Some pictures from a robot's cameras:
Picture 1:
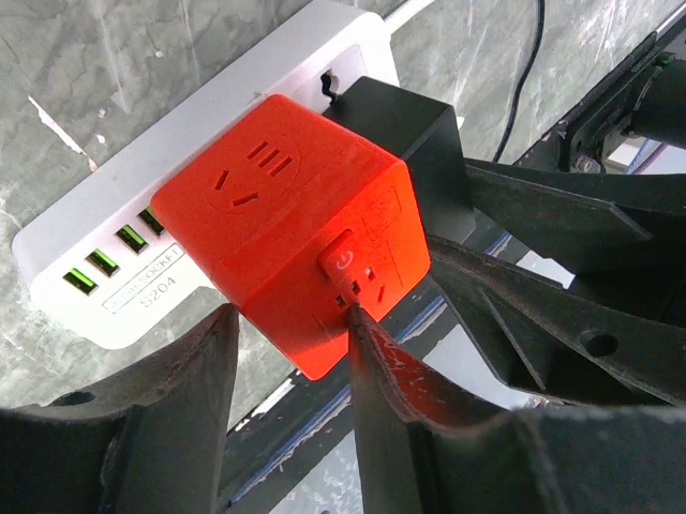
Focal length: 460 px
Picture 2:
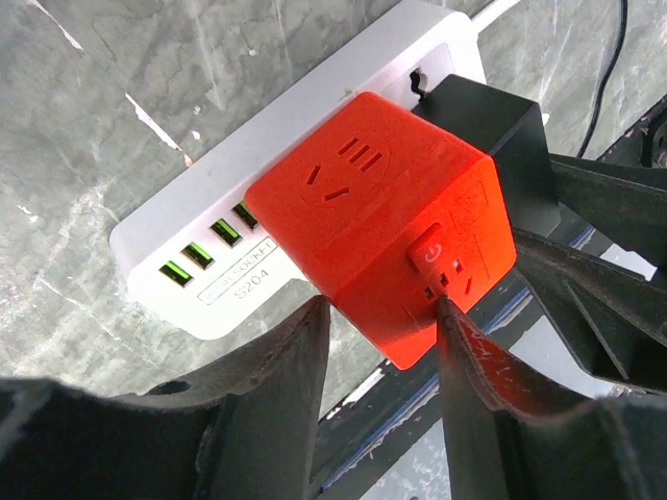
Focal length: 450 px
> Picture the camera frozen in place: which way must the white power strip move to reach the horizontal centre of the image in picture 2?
Right.
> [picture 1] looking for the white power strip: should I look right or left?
Left.
